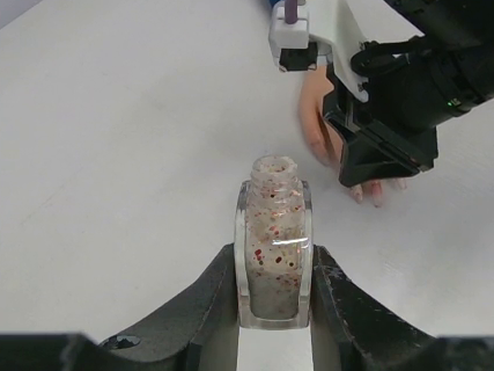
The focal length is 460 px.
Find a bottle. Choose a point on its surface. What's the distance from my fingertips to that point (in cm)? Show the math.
Where the fingertips would meet: pixel (276, 255), depth ≈ 14.9 cm
Bottle: pixel (274, 208), depth ≈ 11.8 cm
Ahead = object depth - fingertip depth = 11.8 - 14.9 = -3.1 cm
Right of the fingertips ≈ 0.0 cm
Down from the fingertips ≈ -1.6 cm
Total distance = sqrt(ahead^2 + right^2 + down^2) = sqrt((-3.1)^2 + 0.0^2 + (-1.6)^2) = 3.5 cm
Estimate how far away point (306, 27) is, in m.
0.265
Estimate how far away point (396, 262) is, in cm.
41.0
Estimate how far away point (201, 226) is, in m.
0.434
